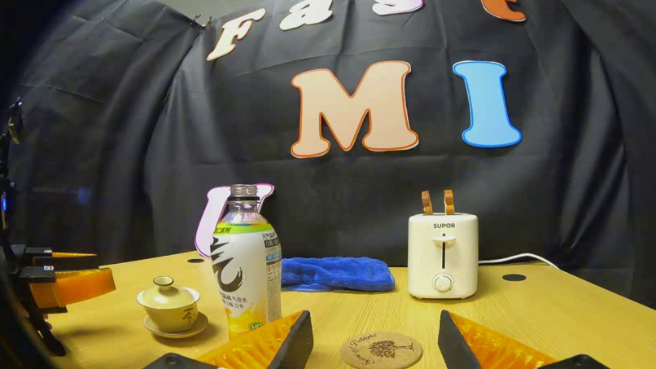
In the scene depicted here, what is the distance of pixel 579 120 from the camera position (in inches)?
17.48

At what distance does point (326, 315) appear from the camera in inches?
14.61

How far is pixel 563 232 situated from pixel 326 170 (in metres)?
0.709

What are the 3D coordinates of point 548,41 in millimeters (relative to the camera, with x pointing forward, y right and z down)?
(489, 663, -563)

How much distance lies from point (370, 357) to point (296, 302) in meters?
0.230

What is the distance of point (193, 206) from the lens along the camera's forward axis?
957 millimetres

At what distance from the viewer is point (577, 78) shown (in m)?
0.438

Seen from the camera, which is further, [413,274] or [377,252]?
[377,252]

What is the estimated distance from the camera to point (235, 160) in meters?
0.902

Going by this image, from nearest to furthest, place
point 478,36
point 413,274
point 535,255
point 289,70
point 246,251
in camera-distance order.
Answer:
point 246,251
point 413,274
point 535,255
point 478,36
point 289,70

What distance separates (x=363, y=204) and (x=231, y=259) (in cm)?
56.7

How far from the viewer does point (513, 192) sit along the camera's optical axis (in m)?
0.537

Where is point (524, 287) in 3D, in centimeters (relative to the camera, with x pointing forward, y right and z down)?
(36.4, 37.3, 22.7)

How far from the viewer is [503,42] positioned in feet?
1.893

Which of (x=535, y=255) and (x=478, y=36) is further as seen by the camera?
(x=478, y=36)

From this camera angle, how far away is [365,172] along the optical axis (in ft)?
2.370

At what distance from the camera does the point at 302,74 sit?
0.845 meters

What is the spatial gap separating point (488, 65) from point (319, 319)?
0.835 m

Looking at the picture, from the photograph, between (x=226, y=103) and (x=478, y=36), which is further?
(x=226, y=103)

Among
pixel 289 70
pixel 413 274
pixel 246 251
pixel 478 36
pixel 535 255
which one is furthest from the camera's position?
pixel 289 70

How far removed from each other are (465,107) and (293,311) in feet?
2.261

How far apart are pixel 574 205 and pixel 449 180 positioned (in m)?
0.364

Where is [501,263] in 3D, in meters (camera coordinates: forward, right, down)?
(0.558, 0.460, 0.241)
